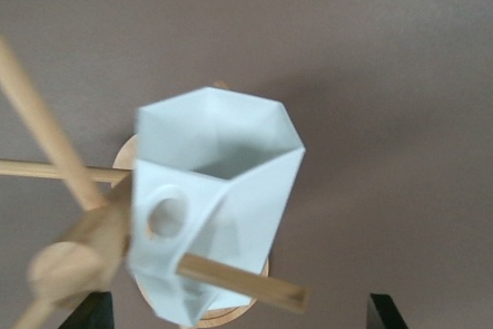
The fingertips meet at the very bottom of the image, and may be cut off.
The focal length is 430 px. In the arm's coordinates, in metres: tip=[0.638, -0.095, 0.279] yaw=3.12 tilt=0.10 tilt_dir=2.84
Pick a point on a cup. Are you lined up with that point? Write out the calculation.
Cup: pixel (214, 191)
Going straight down, the gripper lands at: (236, 271)
Offset right in the image ≈ -0.009 m
Offset up in the image ≈ 0.046 m
Image right, in the arm's axes = (cos(yaw), sin(yaw)) = (cos(3.12), sin(3.12)) = (-1.000, 0.022)
Image up, in the arm's axes = (-sin(yaw), cos(yaw)) = (-0.022, -1.000)
Move = offset right * image right + offset up * image up = -0.009 * (-1.000, 0.022) + 0.046 * (-0.022, -1.000) = (0.008, -0.046) m
Target = tip + move = (0.638, -0.095) + (0.008, -0.046) = (0.646, -0.141) m
Length of the move = sqrt(0.008^2 + (-0.046)^2) = 0.047 m
Lined up (within 0.02 m)? 0.047 >= 0.02, so no
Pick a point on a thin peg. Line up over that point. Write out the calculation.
Thin peg: pixel (243, 283)
Going straight down, the gripper lands at: (236, 271)
Offset right in the image ≈ 0.002 m
Offset up in the image ≈ 0.013 m (as if seen from straight overhead; perspective puts the point's pixel below the landing spot)
Image right, in the arm's axes = (cos(yaw), sin(yaw)) = (cos(3.12), sin(3.12)) = (-1.000, 0.022)
Image up, in the arm's axes = (-sin(yaw), cos(yaw)) = (-0.022, -1.000)
Move = offset right * image right + offset up * image up = 0.002 * (-1.000, 0.022) + 0.013 * (-0.022, -1.000) = (-0.002, -0.013) m
Target = tip + move = (0.638, -0.095) + (-0.002, -0.013) = (0.636, -0.108) m
Length of the move = sqrt((-0.002)^2 + (-0.013)^2) = 0.013 m
Lined up to begin with (within 0.02 m)? 0.013 < 0.02, so yes
